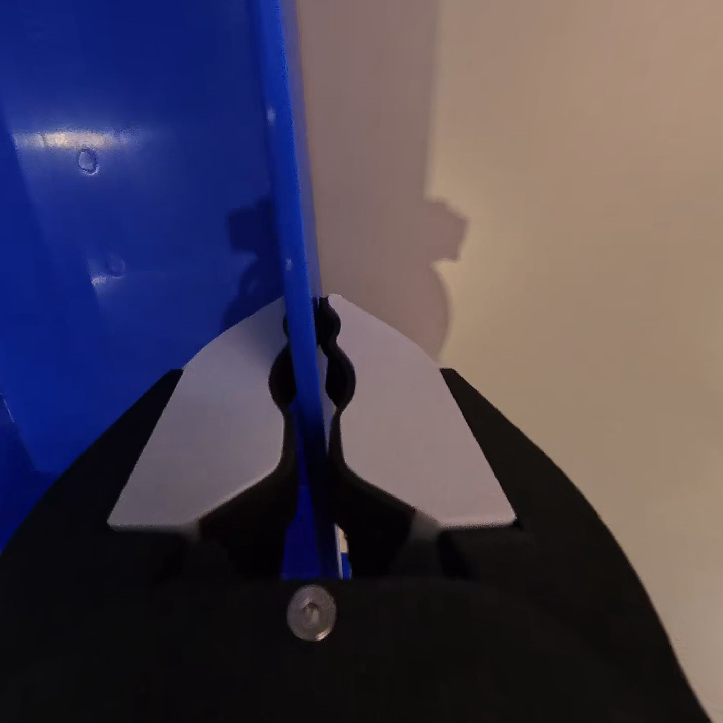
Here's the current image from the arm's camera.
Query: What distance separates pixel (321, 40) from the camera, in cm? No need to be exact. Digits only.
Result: 14
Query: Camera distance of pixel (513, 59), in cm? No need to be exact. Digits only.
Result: 14
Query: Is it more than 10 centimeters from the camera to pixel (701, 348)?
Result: yes
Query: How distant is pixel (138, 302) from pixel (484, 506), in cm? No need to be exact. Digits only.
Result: 17
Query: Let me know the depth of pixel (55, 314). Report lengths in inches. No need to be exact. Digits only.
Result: 7
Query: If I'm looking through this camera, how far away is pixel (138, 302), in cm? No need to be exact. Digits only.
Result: 18
